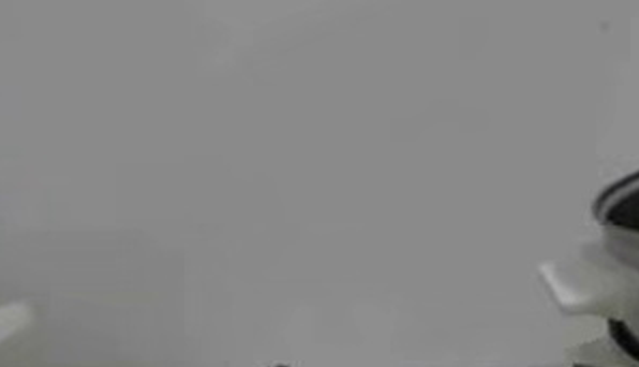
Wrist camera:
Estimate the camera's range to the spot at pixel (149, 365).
0.769 m or so.

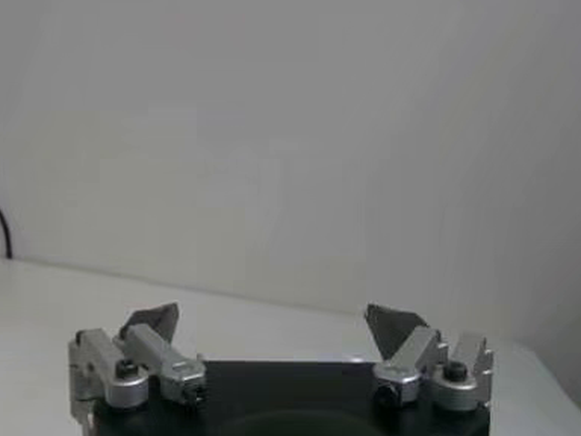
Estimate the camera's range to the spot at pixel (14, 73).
0.581 m or so.

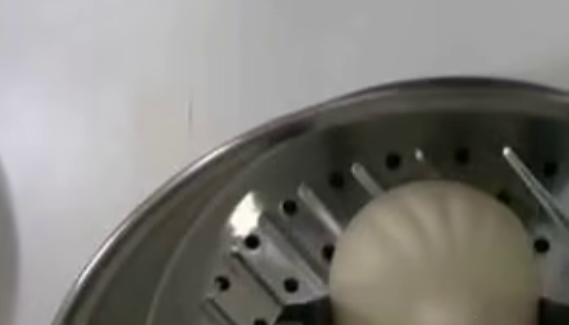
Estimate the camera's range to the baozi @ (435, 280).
0.221 m or so.

